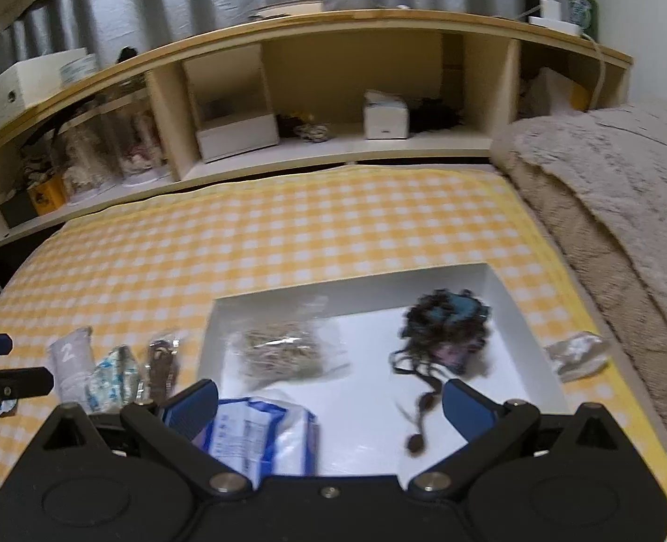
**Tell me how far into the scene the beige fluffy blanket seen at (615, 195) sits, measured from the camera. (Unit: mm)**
About 332 millimetres.

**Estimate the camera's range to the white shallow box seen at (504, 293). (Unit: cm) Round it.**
About 35 centimetres.

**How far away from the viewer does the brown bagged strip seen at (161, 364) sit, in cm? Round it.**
About 36 centimetres.

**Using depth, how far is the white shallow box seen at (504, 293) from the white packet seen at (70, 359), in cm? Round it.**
About 54 centimetres.

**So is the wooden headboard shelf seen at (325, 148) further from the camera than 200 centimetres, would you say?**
No.

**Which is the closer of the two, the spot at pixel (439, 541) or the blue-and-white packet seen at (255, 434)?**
The spot at pixel (439, 541).

